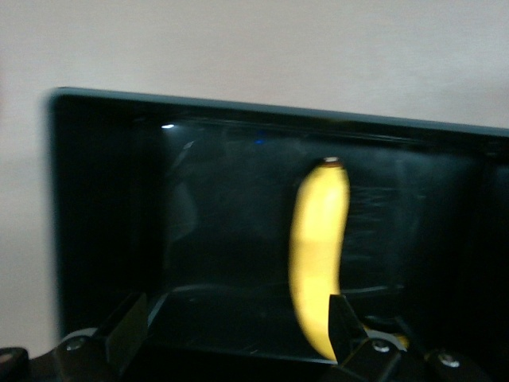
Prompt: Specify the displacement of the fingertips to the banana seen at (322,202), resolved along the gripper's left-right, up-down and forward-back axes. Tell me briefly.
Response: 5.9 centimetres right, 5.0 centimetres up and 7.2 centimetres forward in the gripper frame.

